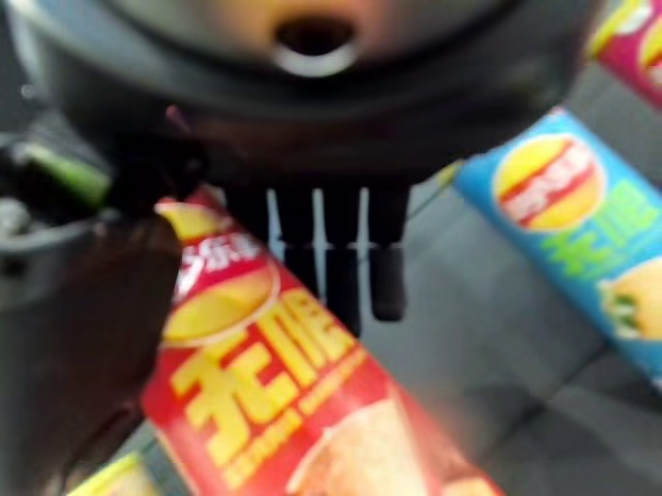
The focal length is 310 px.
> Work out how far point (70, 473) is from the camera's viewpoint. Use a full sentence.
Point (70, 473) lies at roughly 7 cm from the camera.
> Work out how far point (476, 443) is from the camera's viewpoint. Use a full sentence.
Point (476, 443) lies at roughly 27 cm from the camera.
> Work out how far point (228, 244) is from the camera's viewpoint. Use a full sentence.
Point (228, 244) lies at roughly 9 cm from the camera.
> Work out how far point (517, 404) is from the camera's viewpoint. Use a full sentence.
Point (517, 404) lies at roughly 27 cm from the camera.
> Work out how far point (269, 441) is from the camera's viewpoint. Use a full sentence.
Point (269, 441) lies at roughly 7 cm from the camera.
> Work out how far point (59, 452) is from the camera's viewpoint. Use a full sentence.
Point (59, 452) lies at roughly 6 cm from the camera.
